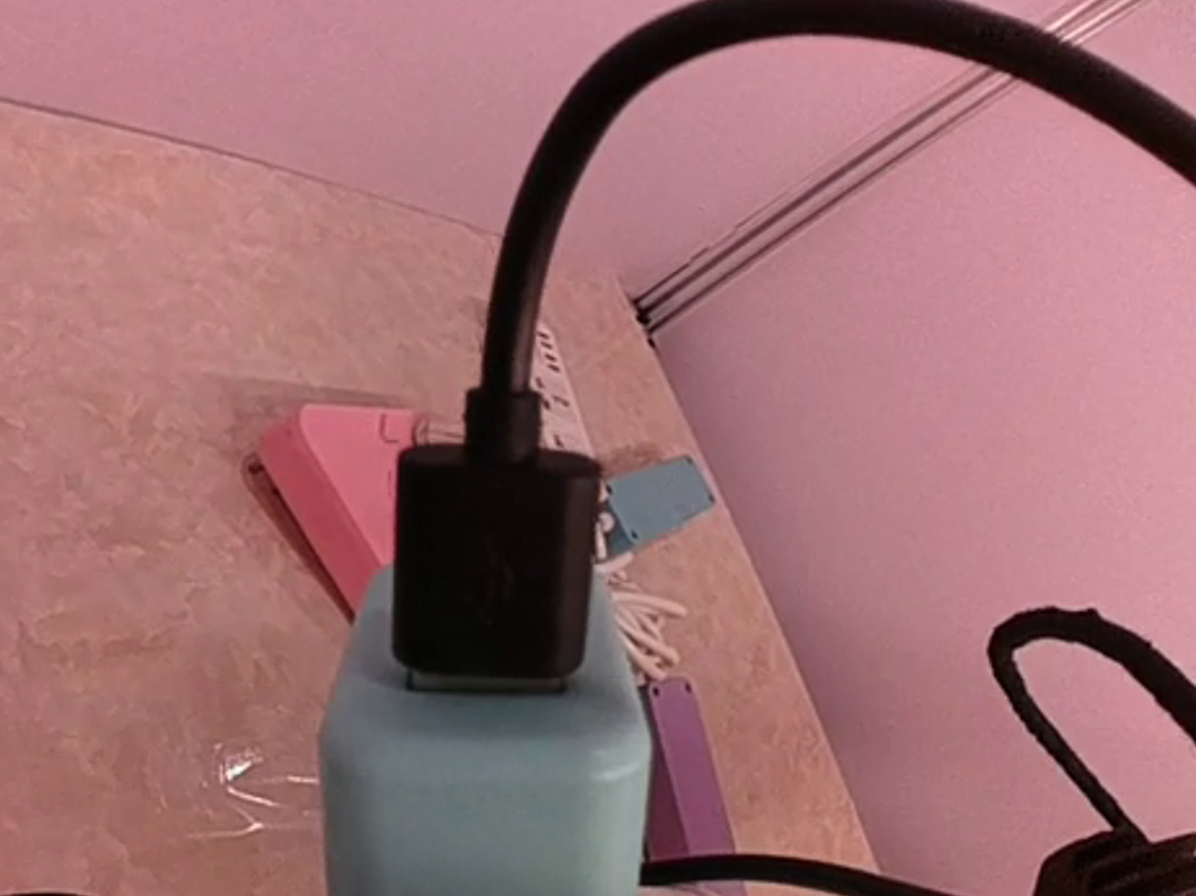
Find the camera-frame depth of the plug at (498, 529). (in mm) 66
